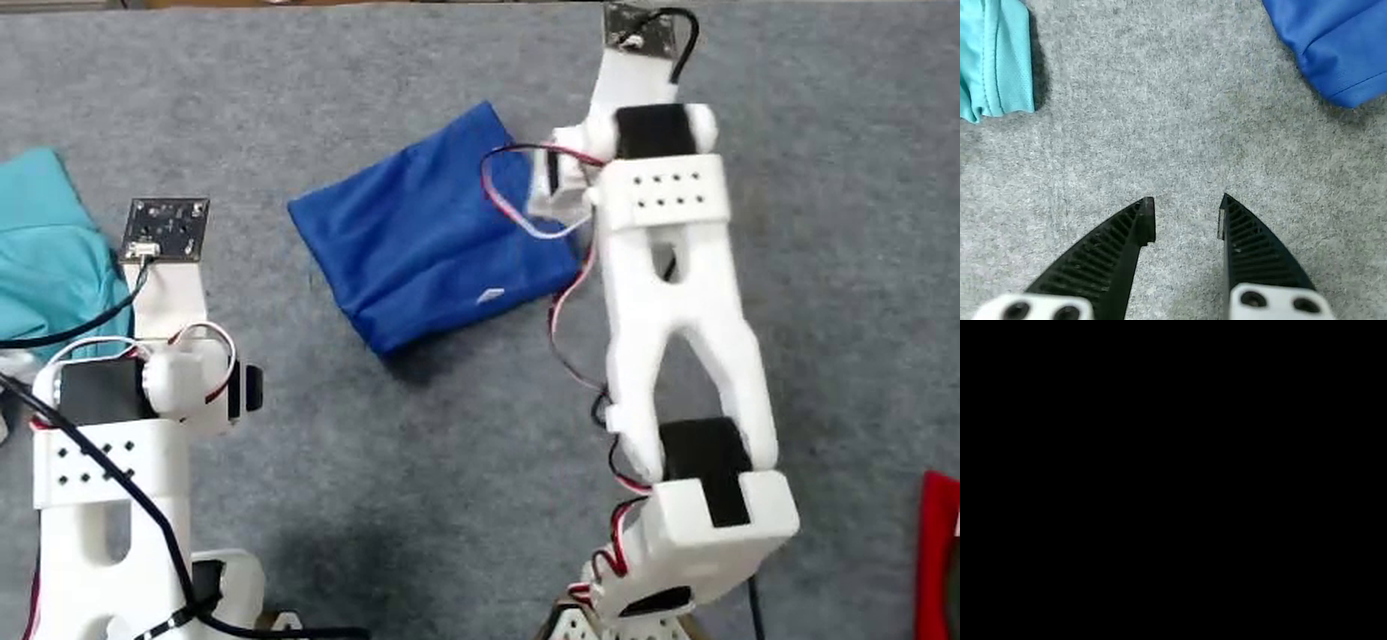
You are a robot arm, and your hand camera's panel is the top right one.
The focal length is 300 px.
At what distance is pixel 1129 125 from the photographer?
0.202 m

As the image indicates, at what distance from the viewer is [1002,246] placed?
217 mm

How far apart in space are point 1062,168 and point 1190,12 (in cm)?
13.2

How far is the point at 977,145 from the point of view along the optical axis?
208mm

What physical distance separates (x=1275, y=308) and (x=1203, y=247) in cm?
14.2

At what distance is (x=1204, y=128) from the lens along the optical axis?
0.199m

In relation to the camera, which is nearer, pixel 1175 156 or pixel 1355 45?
pixel 1355 45

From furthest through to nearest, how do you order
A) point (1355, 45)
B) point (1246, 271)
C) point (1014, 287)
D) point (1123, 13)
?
1. point (1014, 287)
2. point (1123, 13)
3. point (1355, 45)
4. point (1246, 271)

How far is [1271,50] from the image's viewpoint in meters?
0.191

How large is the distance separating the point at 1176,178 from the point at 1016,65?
12.2 centimetres

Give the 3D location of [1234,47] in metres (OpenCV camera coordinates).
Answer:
(0.043, -0.069, 0.192)

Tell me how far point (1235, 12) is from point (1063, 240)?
0.622ft

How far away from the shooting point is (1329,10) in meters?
0.162

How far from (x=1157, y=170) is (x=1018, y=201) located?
99mm

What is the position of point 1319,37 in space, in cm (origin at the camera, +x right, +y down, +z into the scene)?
(8.5, -6.6, 16.8)

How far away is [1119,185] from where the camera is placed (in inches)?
8.14

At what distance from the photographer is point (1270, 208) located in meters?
0.204

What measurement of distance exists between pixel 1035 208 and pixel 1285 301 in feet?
0.604

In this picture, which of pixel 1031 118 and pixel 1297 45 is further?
pixel 1031 118

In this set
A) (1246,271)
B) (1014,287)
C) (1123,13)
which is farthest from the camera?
(1014,287)

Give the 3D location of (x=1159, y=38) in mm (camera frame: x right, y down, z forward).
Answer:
(-5, -75, 194)

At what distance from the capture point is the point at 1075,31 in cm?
19.5

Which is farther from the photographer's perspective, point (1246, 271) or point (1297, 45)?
point (1297, 45)
